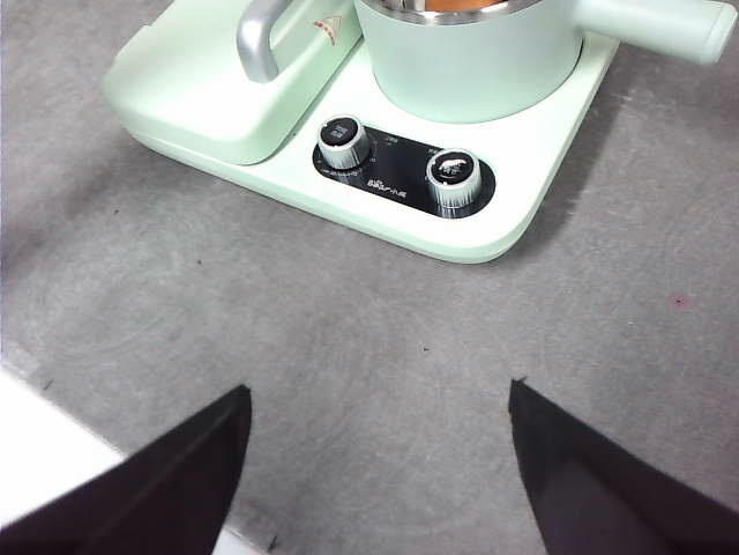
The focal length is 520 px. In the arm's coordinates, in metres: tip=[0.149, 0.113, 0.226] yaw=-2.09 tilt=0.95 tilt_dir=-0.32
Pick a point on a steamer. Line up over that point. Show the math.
Steamer: pixel (472, 57)
Spot straight below the gripper: (474, 519)
Gap right in the image ≈ 0.031 m
Gap up in the image ≈ 0.239 m
Image right, in the arm's axes = (cos(yaw), sin(yaw)) = (cos(-2.09), sin(-2.09)) = (-0.496, -0.868)
Image up, in the arm's axes = (-sin(yaw), cos(yaw)) = (0.868, -0.496)
Move = gap right * image right + gap up * image up = 0.031 * (-0.496, -0.868) + 0.239 * (0.868, -0.496) = (0.192, -0.145) m
New position = tip + move = (0.149, 0.113) + (0.192, -0.145) = (0.341, -0.032) m
Distance to move = sqrt(0.192^2 + (-0.145)^2) = 0.241 m
Lined up to begin with (within 0.02 m)? 0.241 >= 0.02, so no
